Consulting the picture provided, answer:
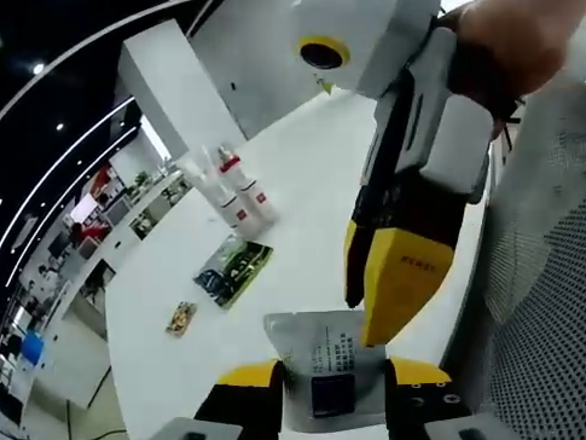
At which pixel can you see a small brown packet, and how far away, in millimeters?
(181,319), 372 millimeters

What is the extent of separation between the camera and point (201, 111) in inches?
100.49

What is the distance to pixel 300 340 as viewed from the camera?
10.8 centimetres

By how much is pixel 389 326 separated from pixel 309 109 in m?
1.32

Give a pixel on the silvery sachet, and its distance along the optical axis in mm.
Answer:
(326, 364), 102 mm

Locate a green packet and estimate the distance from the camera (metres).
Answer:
(230, 270), 0.402 metres

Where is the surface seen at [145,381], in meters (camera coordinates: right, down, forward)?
(-0.250, 0.245, 0.300)

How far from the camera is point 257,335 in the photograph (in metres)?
0.27

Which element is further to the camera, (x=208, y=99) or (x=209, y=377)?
(x=208, y=99)

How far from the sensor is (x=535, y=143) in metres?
0.14

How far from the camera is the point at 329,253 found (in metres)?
0.32

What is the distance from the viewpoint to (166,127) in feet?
8.10

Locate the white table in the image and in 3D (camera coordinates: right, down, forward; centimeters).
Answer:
[293,210], at (0.0, -1.6, 45.2)

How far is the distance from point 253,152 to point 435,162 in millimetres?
1014

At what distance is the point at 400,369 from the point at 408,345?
0.11m

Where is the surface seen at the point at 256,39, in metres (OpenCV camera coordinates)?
(-0.519, -2.188, 2.516)

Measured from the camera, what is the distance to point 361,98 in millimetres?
944

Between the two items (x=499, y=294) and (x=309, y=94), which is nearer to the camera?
(x=499, y=294)

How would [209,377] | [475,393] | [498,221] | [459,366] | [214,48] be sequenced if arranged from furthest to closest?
[214,48] → [209,377] → [498,221] → [459,366] → [475,393]

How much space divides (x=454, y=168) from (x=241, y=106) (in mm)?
3750

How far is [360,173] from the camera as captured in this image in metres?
0.44
